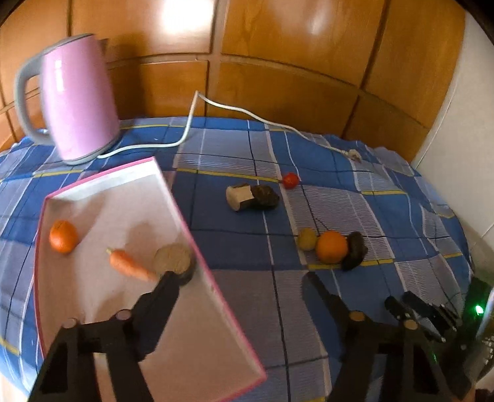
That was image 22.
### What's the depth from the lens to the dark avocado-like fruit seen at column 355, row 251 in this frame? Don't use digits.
Twenty-one centimetres

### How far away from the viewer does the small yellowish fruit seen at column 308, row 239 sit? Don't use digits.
Twenty-three centimetres

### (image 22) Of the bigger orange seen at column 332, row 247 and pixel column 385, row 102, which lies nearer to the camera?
The bigger orange seen at column 332, row 247

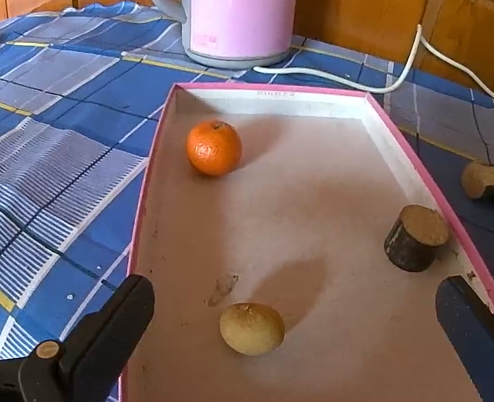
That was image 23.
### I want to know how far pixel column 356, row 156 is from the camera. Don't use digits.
Twenty-seven centimetres

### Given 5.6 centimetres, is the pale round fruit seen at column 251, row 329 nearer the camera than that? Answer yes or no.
No

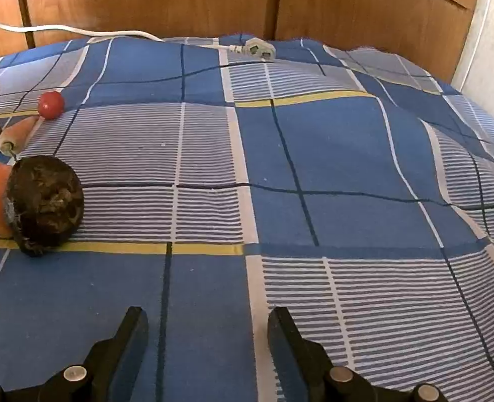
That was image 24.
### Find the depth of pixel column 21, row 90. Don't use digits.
Twenty-six centimetres

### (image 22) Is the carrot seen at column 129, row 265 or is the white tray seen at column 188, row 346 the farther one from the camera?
The carrot

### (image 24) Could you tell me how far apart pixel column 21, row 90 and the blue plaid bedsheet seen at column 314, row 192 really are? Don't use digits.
Thirty-two centimetres

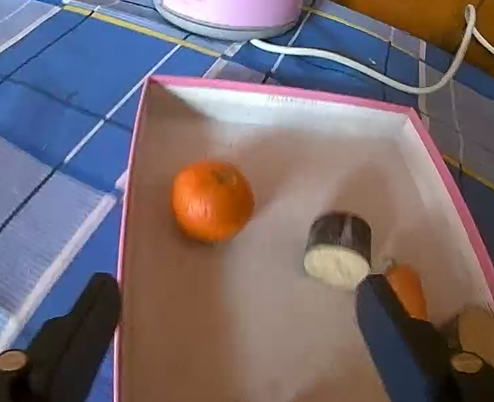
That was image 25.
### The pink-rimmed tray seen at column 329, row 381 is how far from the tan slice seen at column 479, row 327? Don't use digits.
Eight centimetres

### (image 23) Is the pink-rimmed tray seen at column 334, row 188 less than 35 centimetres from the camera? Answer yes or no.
Yes

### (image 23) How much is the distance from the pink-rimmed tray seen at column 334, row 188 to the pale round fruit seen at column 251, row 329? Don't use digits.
Fourteen centimetres

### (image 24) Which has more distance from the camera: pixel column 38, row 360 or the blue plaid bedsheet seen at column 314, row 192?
The blue plaid bedsheet seen at column 314, row 192

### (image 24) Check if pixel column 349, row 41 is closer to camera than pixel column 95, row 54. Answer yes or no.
No

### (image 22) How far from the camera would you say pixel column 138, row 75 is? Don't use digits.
Thirty-six centimetres

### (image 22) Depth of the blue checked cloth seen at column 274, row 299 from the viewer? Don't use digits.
Nineteen centimetres

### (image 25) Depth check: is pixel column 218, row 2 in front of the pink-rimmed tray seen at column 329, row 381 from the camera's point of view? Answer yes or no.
No

